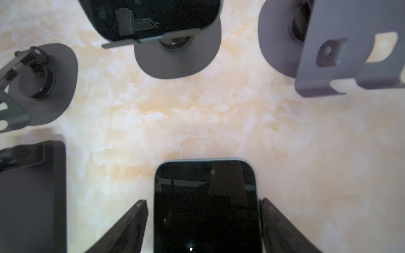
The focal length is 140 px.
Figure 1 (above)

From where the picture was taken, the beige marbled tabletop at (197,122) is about 114 millimeters away.
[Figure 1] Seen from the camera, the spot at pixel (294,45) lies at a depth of 110 millimeters.
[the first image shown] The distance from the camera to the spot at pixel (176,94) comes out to 121 millimeters.
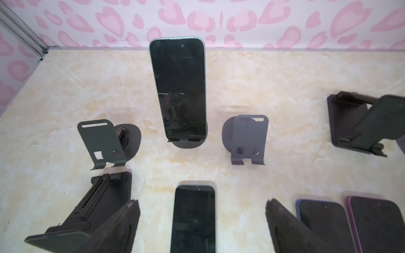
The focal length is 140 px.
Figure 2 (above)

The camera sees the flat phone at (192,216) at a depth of 234 millimeters.
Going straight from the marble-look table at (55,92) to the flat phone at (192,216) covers 460 millimeters.
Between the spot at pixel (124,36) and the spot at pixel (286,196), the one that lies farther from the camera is the spot at pixel (124,36).
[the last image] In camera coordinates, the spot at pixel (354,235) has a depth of 213 millimeters.
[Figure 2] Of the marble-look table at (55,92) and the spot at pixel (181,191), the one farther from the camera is the marble-look table at (55,92).
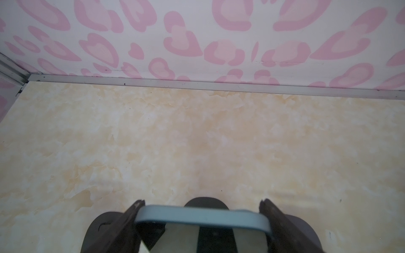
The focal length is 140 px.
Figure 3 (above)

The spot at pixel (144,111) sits 292 millimeters from the camera.
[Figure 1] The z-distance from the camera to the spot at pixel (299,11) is 108 millimeters.
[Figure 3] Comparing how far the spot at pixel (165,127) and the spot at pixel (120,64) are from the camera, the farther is the spot at pixel (120,64).
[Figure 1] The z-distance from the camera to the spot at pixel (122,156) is 119 millimeters.
